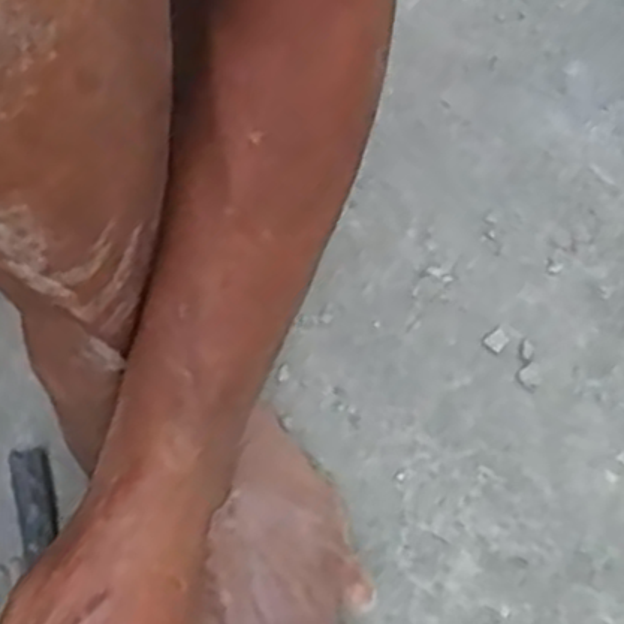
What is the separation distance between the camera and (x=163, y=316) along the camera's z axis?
0.311m

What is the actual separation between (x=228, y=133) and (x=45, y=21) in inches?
5.39

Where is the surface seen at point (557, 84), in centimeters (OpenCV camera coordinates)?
(12.7, -11.8, 51.0)

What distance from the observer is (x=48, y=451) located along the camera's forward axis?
46.5 cm

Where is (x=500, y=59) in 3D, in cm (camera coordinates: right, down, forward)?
(9.9, -13.2, 51.5)

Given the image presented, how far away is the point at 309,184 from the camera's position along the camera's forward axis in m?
0.300

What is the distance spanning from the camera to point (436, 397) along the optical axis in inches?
18.07

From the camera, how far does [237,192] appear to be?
0.291m

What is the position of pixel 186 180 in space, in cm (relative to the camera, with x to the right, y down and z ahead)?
(-3.7, -3.9, 29.6)

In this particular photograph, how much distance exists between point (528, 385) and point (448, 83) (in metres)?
0.162

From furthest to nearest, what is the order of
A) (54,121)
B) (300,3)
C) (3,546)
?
(3,546) → (300,3) → (54,121)

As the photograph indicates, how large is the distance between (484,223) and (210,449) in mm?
211

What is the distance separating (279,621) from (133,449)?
11.9 centimetres

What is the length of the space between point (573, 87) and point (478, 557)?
9.44 inches

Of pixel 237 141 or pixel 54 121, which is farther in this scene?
pixel 237 141

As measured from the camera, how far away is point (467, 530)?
1.447 ft

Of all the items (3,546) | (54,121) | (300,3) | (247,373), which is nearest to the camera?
(54,121)

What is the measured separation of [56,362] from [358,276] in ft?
0.575

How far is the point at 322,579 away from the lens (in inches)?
16.32

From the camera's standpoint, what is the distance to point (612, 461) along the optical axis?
1.476ft

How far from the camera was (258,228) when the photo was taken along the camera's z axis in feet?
0.980

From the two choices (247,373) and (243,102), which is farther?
(247,373)

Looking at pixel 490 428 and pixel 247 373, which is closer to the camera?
pixel 247 373
